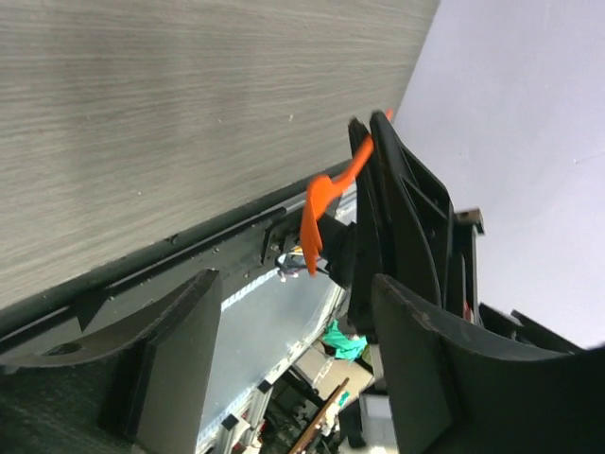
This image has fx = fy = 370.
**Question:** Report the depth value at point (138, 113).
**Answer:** 25.8cm

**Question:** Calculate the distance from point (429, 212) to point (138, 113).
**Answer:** 20.8cm

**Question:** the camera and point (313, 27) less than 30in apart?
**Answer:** yes

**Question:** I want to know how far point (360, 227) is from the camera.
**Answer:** 22.2cm

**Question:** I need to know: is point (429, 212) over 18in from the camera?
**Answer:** no

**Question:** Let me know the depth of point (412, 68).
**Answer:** 65.2cm

